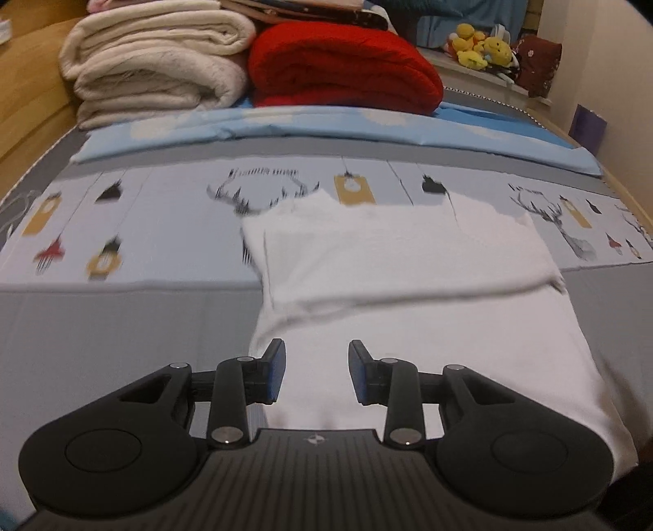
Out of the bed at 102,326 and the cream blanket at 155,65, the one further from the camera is the cream blanket.
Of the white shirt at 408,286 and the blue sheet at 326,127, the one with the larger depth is the blue sheet.
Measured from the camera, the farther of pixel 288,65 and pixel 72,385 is pixel 288,65.
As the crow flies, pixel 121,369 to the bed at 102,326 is 0.067 m.
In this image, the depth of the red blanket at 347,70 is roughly 0.674 m.
